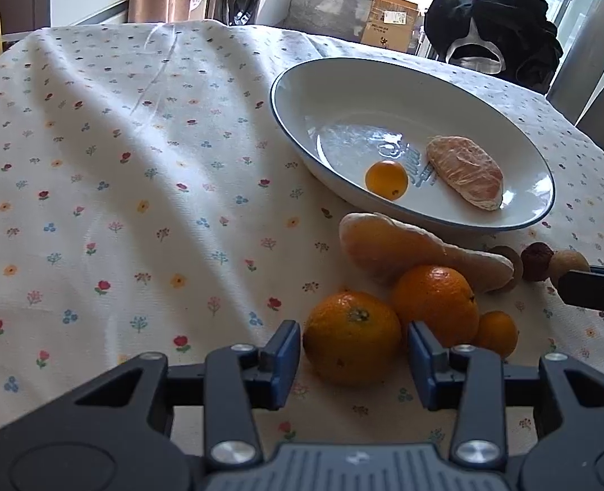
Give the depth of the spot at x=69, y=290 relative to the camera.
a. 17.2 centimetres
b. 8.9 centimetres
a
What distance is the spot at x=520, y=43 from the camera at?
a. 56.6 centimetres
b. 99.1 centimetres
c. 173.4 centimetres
b
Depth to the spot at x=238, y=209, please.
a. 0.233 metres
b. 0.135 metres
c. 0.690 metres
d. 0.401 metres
a
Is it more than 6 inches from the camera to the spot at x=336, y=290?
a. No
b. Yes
b
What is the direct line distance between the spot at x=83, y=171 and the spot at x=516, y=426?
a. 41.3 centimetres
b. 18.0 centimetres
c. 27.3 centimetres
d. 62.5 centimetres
c
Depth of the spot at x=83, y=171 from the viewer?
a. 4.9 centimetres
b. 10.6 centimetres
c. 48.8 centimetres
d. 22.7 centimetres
d
